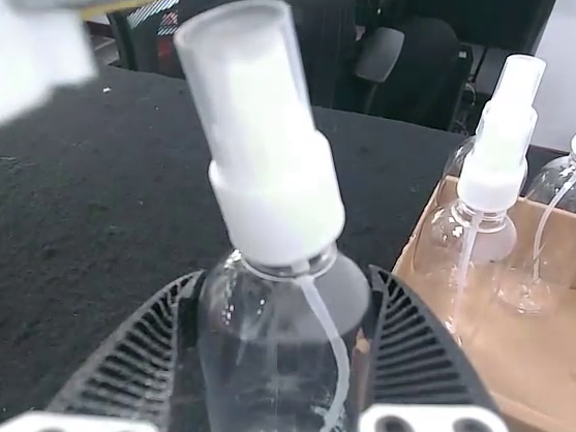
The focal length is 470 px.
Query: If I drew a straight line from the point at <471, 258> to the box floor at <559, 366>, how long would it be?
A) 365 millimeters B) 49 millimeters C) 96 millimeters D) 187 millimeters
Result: C
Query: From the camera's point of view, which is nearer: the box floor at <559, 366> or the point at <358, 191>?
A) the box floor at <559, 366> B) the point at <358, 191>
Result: A
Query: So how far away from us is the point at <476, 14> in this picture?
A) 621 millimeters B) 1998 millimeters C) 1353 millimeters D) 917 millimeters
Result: C
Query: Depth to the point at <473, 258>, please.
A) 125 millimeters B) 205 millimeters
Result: B
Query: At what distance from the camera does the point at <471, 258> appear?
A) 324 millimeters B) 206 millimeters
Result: B
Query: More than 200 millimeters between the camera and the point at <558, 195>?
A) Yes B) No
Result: A
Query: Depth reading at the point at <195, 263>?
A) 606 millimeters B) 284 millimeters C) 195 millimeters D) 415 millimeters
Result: B
